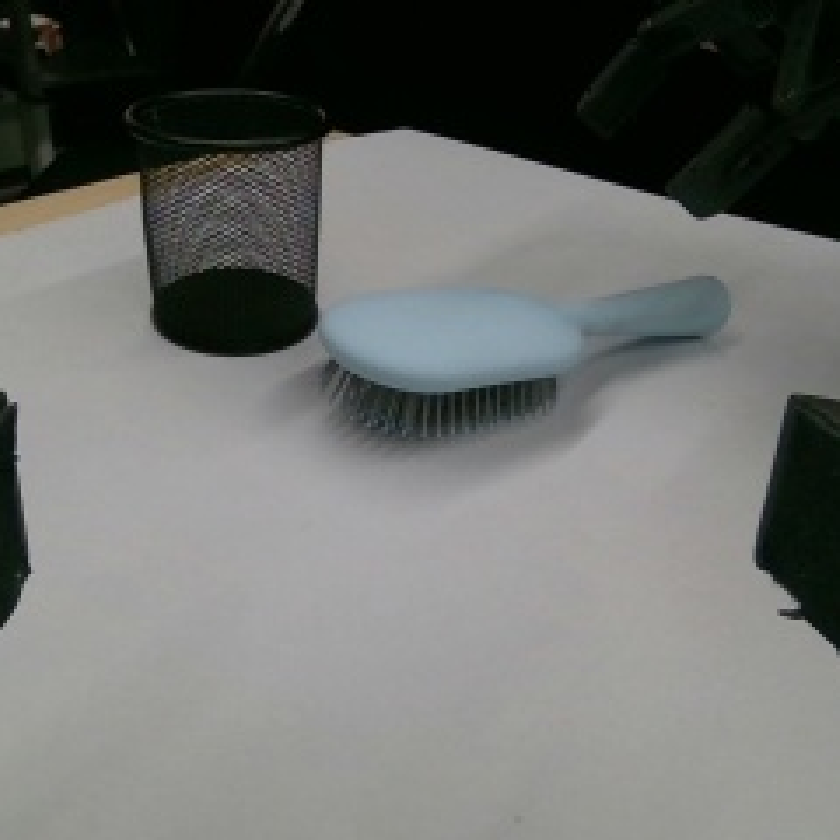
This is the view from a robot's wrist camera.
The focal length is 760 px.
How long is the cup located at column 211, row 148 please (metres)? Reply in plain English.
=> The span of the cup located at column 211, row 148 along its longest direction is 0.130m.
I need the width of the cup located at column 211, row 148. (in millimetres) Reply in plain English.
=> The real width of the cup located at column 211, row 148 is roughly 75mm.
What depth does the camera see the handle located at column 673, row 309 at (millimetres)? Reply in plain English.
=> The distance between the lens and the handle located at column 673, row 309 is 368mm.
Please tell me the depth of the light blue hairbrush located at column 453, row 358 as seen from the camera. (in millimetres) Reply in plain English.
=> From the viewpoint of this photo, the light blue hairbrush located at column 453, row 358 is 286mm away.
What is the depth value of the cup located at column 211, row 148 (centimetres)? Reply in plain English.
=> The cup located at column 211, row 148 appears at a camera distance of 29.5cm.
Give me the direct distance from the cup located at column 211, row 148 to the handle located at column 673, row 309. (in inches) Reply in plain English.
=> In the real scene, the cup located at column 211, row 148 and the handle located at column 673, row 309 are separated by 9.0in, point to point.
